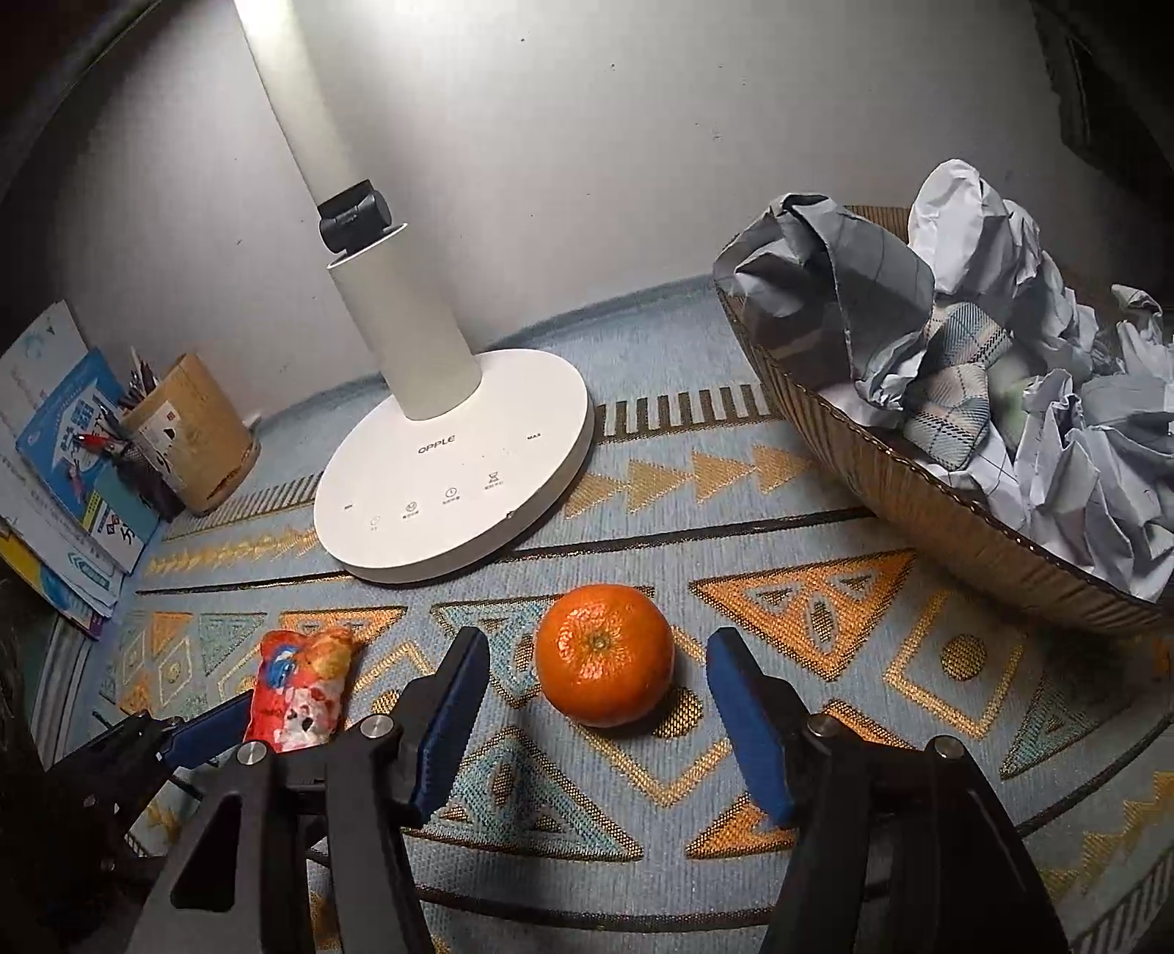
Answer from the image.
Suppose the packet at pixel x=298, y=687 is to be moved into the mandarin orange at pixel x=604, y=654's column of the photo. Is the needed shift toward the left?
No.
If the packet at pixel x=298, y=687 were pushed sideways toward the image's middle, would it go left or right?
Right.
